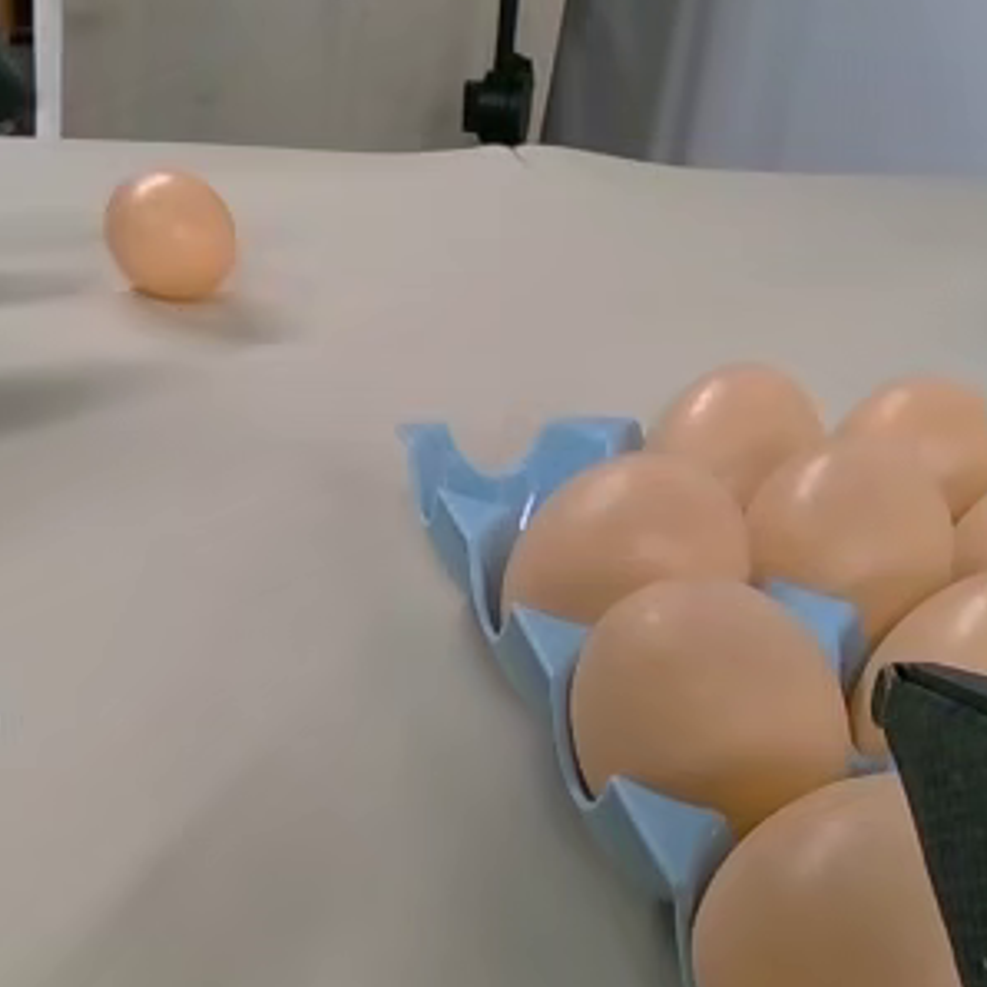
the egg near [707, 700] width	4 centimetres
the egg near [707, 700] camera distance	20 centimetres
